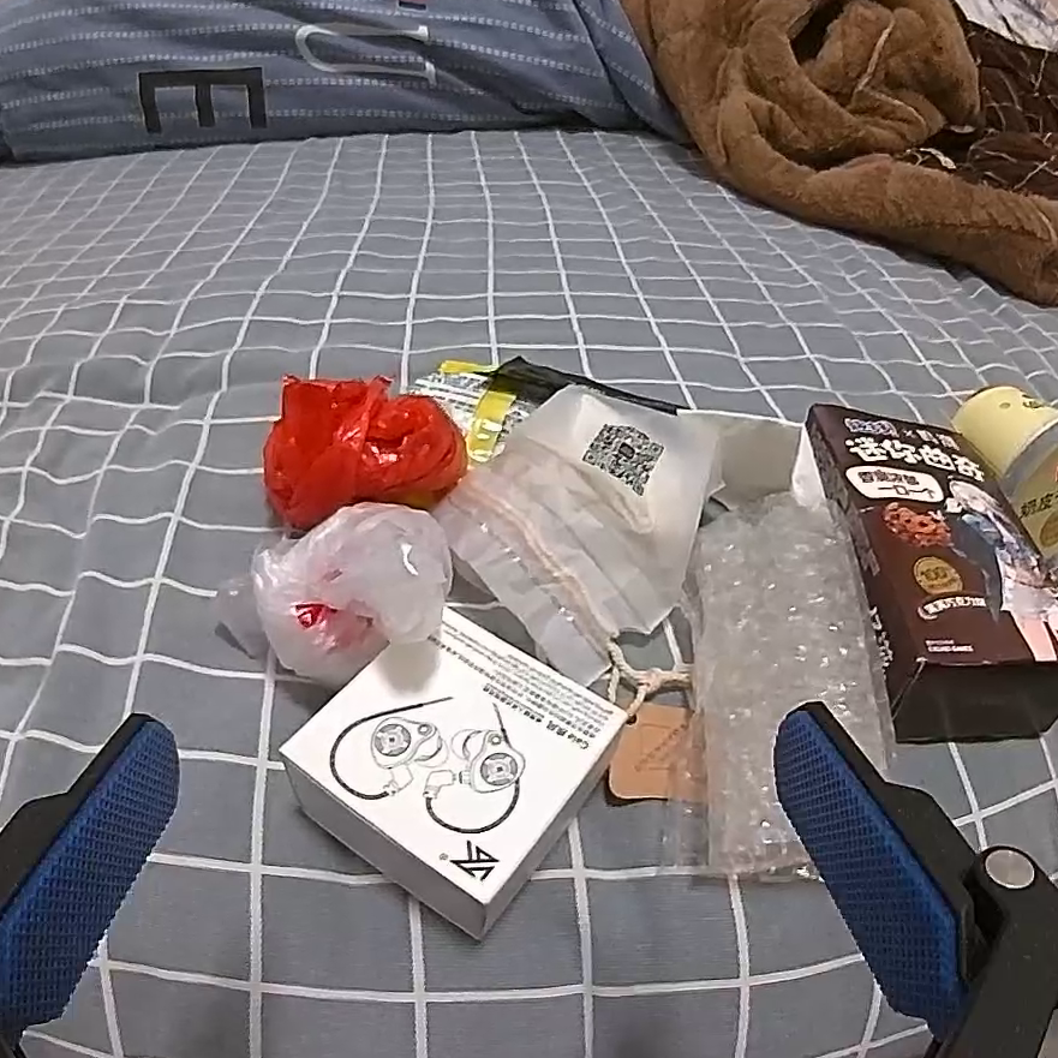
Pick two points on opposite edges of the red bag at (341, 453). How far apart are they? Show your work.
Real size ≈ 7.8 cm
Edge pixels: (263, 453), (465, 453)
Size in pixels = 465 - 263 = 202 px
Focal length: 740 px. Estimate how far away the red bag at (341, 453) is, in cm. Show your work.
Depth = focal length × real size / size in pixels = 740 × 7.8 / 202 = 28.6 cm
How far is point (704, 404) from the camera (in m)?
0.38
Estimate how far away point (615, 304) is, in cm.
46.0
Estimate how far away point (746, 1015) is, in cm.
17.6
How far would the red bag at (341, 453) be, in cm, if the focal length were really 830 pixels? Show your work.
Depth = focal length × real size / size in pixels = 830 × 7.8 / 202 = 32.0 cm
